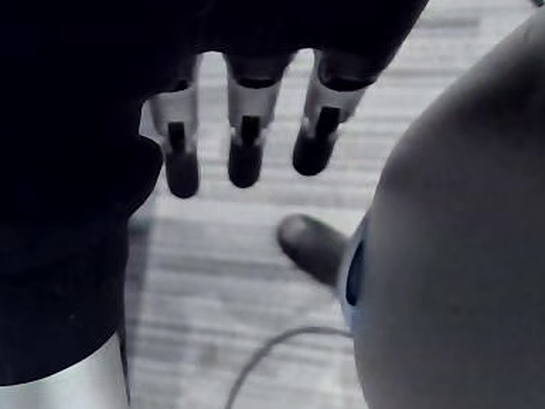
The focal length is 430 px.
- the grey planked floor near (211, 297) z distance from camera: 22.9 inches
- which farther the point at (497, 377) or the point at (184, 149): The point at (184, 149)
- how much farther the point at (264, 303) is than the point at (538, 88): 18.4 inches
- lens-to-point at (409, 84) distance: 23.7 inches
